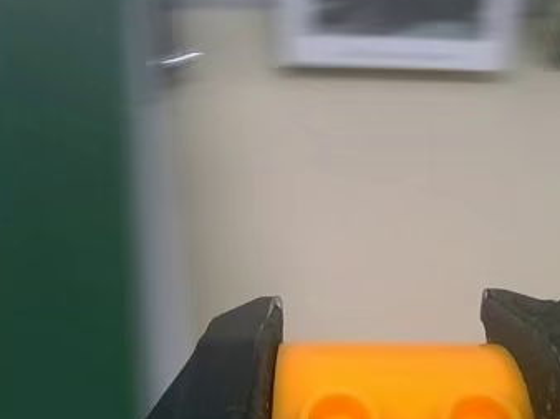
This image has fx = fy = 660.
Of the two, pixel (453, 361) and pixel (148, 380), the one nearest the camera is pixel (453, 361).
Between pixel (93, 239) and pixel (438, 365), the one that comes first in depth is pixel (438, 365).
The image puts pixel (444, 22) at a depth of 47.7cm.
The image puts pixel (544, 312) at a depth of 8.7cm.
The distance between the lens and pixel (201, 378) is 7.7cm.
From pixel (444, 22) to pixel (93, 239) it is 33.1cm.
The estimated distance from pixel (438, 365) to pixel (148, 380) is 12.8cm.
